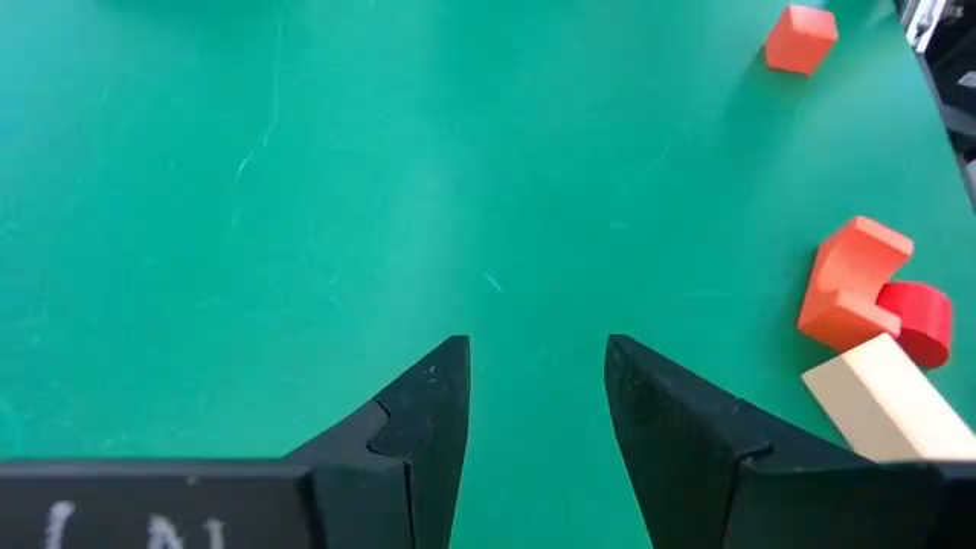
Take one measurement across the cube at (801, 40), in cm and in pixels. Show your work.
Physical span: about 3.8 cm
Edges: (777, 25), (825, 54)
Span in pixels = sqrt((825 - 777)^2 + (54 - 25)^2) = 56 px
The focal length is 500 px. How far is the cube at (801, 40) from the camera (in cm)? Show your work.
Depth = focal length * physical span / span in pixels = 500 * 3.8 / 56 = 33.9 cm
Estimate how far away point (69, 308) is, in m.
0.200
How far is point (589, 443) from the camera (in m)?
0.203
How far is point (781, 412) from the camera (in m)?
0.221
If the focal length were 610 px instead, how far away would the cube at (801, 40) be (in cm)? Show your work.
Depth = focal length * physical span / span in pixels = 610 * 3.8 / 56 = 41.4 cm
